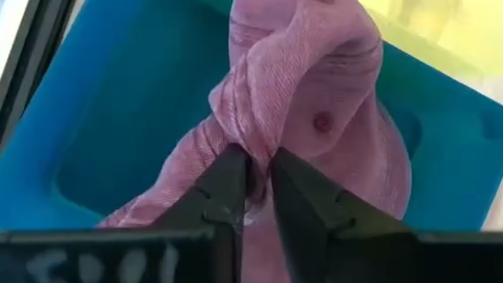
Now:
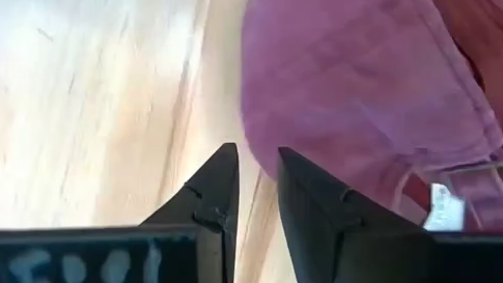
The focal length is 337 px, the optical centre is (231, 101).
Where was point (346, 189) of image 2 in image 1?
on the gripper
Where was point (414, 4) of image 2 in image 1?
out of view
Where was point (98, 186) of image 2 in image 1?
out of view
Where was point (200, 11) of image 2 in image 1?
out of view
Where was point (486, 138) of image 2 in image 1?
out of view
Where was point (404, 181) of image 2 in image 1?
out of view
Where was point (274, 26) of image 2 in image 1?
out of view
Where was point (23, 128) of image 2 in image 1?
out of view
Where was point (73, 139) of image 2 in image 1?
out of view
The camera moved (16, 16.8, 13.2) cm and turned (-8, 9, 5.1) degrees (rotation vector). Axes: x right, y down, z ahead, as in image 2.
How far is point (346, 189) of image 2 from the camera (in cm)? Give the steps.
Same point in image 1: it moves with the camera, so can't triangulate
Depth: about 7.6 cm
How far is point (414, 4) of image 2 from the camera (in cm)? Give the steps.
Same point in image 1: out of view, so can't triangulate
Depth: about 19.1 cm
